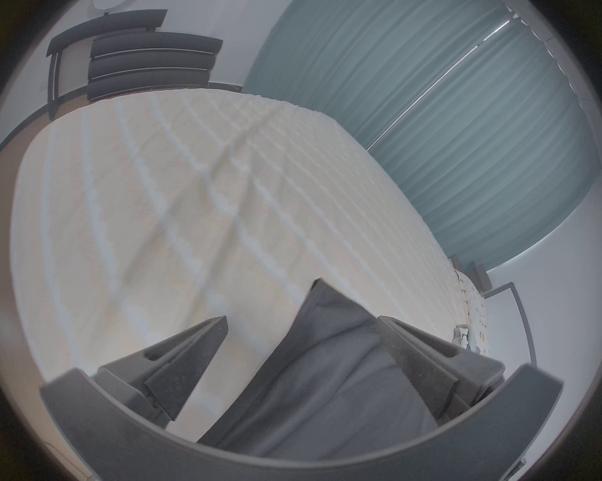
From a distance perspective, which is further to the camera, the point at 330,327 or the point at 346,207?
the point at 346,207

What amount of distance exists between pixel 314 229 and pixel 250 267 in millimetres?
135

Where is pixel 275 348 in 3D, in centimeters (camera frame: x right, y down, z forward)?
(-2.6, 11.6, 15.4)

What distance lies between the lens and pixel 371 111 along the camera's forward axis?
41.41 inches

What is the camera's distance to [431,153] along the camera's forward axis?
97.8 cm

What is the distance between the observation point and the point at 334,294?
21.9 cm

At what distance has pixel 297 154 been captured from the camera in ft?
1.26

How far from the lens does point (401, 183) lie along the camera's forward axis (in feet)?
4.08

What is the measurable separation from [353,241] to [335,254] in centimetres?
7.6

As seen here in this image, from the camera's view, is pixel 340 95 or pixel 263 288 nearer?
pixel 263 288

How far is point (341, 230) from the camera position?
32.5cm

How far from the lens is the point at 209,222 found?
7.05 inches

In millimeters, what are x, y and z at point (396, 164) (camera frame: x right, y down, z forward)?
(818, -647, 1184)

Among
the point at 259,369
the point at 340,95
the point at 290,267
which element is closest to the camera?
the point at 259,369

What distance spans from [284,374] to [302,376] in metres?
0.02

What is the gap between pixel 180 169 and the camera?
18.7 cm

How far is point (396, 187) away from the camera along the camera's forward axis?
936 millimetres

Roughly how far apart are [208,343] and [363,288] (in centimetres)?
26.5

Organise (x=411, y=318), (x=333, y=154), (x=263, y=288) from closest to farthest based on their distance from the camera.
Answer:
1. (x=263, y=288)
2. (x=411, y=318)
3. (x=333, y=154)

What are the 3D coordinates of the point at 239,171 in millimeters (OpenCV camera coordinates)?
(-100, -113, 244)

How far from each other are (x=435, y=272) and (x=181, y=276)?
0.90 meters

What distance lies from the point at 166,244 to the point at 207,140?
21.1cm

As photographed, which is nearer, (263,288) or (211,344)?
(211,344)
